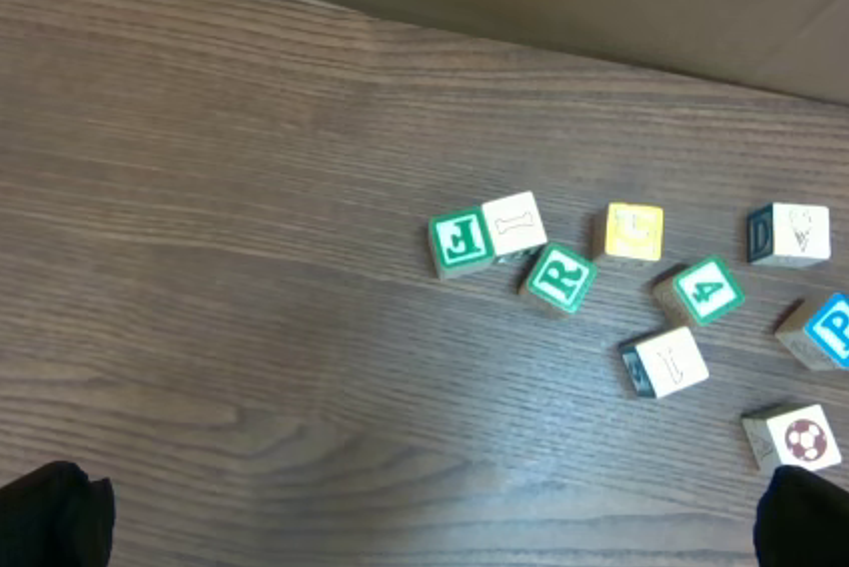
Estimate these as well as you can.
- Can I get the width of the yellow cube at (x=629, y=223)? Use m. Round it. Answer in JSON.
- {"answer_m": 0.04}
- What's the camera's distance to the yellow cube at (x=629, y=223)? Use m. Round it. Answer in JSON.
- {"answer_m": 0.36}
